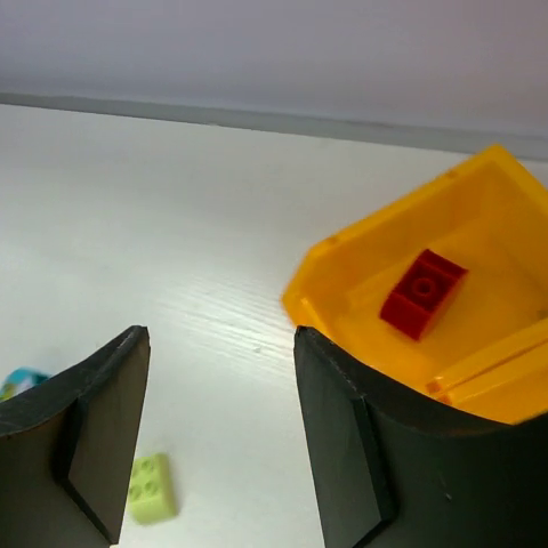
[request] Would the gripper still be short of the orange-yellow plastic tray at column 486, row 216 after advancing 30 cm in the direction it points?
A. No
B. Yes
[reply] A.
[request] distance left right from fingers to the small green plastic brick?
A. 5.3 cm to the right
B. 5.3 cm to the left
[reply] B.
[request] From the fingertips, how far forward (along the gripper axis) is the small green plastic brick?
A. 1.1 cm
B. 2.5 cm
[reply] A.
